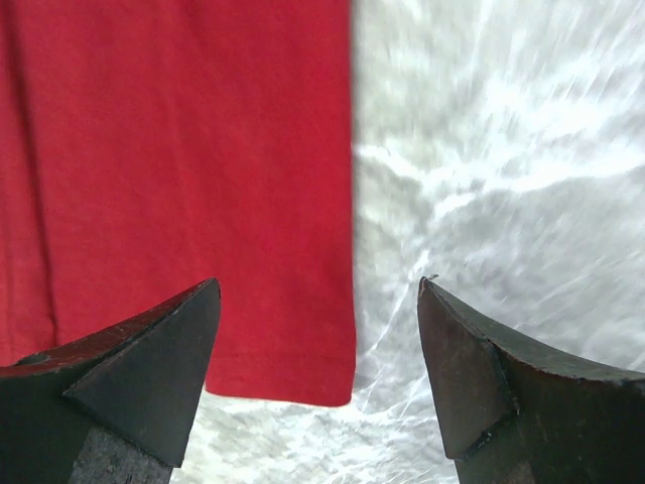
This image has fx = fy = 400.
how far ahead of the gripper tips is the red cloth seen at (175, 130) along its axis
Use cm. about 8 cm
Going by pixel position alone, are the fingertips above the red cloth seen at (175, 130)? no
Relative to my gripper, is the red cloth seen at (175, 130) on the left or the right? left
